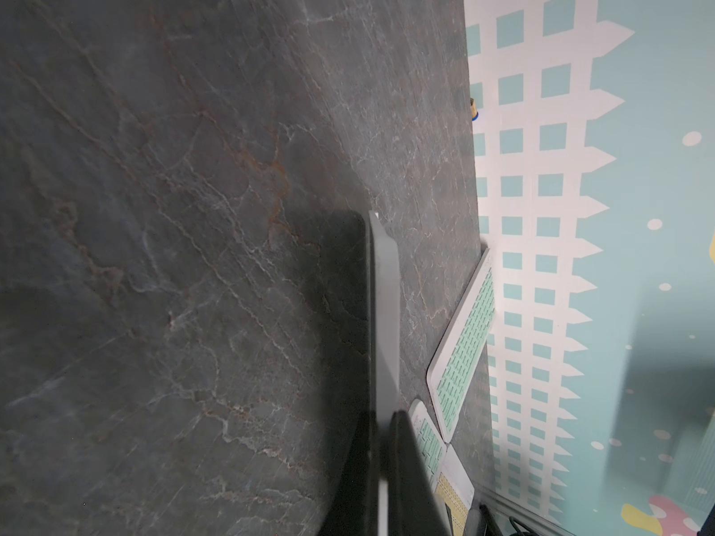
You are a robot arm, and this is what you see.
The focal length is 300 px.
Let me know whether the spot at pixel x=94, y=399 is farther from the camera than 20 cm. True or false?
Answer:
False.
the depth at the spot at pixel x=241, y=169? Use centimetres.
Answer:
Around 14.3 cm.
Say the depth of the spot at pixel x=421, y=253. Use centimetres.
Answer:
Around 29.7 cm.
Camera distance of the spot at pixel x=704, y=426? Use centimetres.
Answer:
Around 42.9 cm.
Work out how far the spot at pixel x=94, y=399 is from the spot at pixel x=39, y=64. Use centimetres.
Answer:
Around 10.1 cm.
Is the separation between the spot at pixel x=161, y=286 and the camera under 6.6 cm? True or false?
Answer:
False.
